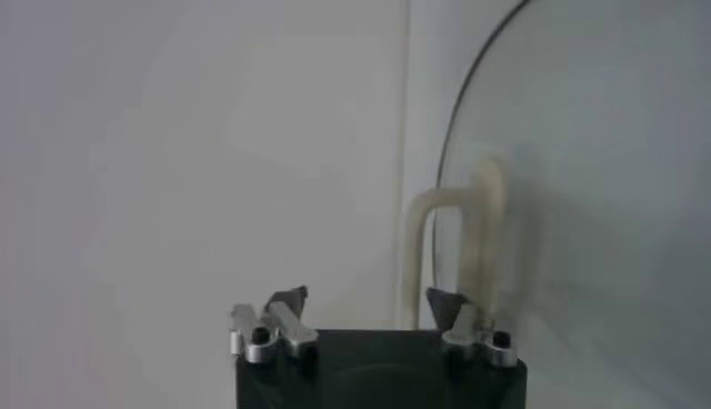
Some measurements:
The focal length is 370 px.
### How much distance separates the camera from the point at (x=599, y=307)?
~14.4 centimetres

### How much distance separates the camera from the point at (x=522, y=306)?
~19.6 centimetres

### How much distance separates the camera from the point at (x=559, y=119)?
~16.5 centimetres

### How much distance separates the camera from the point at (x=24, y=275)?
~46.5 centimetres

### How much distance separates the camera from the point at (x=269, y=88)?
~43.7 centimetres

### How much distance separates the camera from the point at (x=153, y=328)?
~50.2 centimetres

